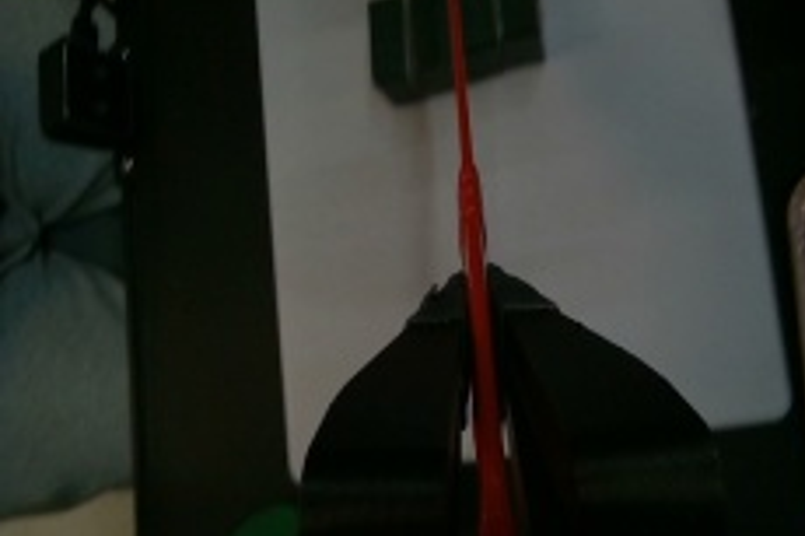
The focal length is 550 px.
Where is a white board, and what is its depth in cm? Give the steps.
Position in the image: (617, 169)
Edge pixels: (269, 129), (736, 83)
Size in the image = sqrt((736 - 269)^2 + (129 - 83)^2) = 469 px
Actual size ≈ 26.9 cm
Depth = focal length * actual size / size in the image = 550 * 26.9 / 469 = 31.5 cm
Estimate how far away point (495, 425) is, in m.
0.098
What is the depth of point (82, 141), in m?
0.350
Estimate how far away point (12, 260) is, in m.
0.570
